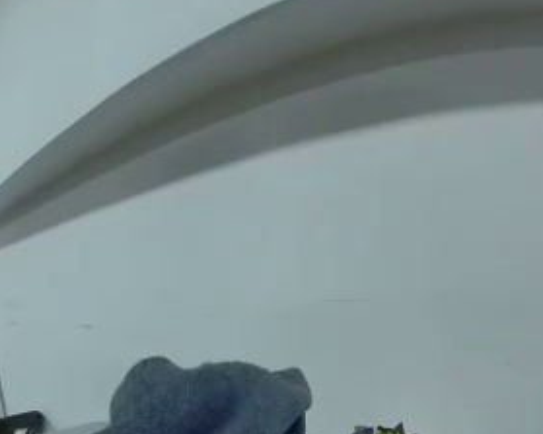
### Guess how far the surface at <34, 74> is from the lens.
65.2 cm

### Estimate the distance that separates the cloth at <201, 415> and the surface at <18, 176>.
97.4 cm

### What distance separates the cloth at <201, 415> from the camera?
6.9 cm

### Check whether the distance from the camera to the surface at <143, 193> is below 100 cm. Write 1 for yes and 0 for no.
1

### How far does the camera sit from the surface at <18, 176>?
68.5 cm

### How much distance separates the camera from the surface at <370, 310>?
48.1 cm

### Quick one: how much further out is the surface at <106, 308> than the surface at <407, 156>?
20.1 cm

### The surface at <372, 197> — depth?
49.7 cm

